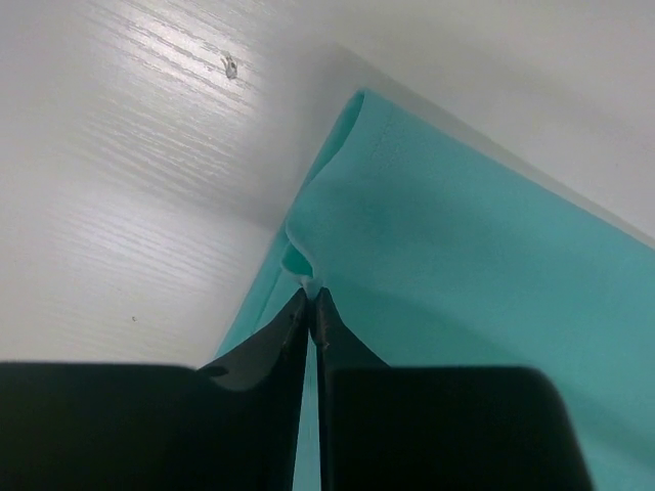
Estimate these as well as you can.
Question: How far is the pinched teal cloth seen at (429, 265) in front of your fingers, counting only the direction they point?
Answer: ~30 mm

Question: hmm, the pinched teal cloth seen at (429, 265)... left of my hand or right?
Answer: right

